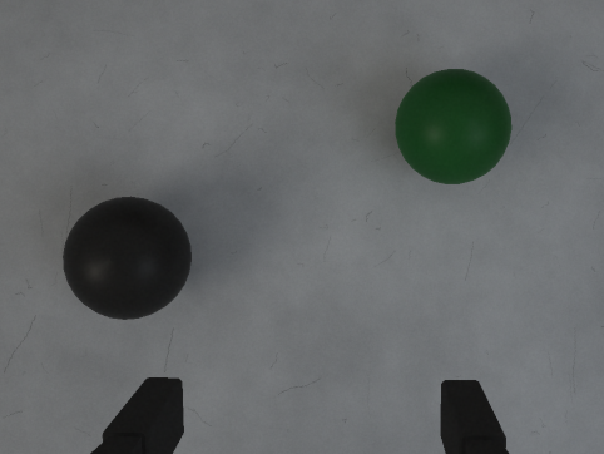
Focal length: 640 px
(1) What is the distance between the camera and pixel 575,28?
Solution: About 34.6 cm
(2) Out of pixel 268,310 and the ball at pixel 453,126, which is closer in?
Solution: The ball at pixel 453,126
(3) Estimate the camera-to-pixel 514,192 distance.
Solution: About 34.2 cm
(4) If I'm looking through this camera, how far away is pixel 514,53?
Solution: About 34.4 cm
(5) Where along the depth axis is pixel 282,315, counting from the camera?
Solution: About 33.5 cm
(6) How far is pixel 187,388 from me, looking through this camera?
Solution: About 33.2 cm
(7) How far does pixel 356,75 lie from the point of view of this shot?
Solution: About 34.1 cm
